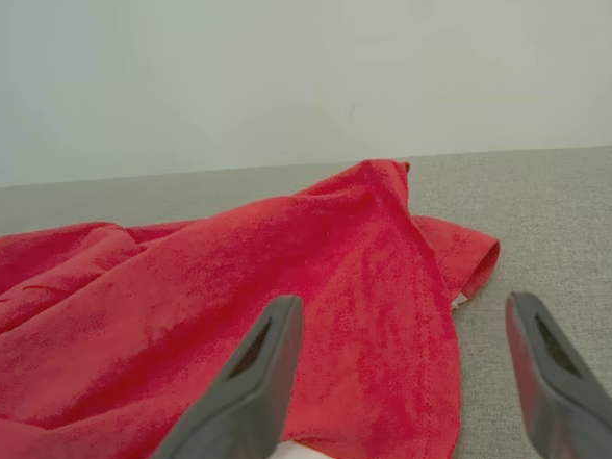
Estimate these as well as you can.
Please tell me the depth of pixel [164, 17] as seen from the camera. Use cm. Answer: 68 centimetres
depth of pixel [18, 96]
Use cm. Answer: 78 centimetres
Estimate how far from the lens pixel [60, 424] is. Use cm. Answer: 21 centimetres
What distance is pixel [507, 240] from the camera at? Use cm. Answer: 29 centimetres
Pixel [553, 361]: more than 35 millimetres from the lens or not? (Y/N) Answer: Y
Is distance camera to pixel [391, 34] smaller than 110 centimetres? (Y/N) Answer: Y
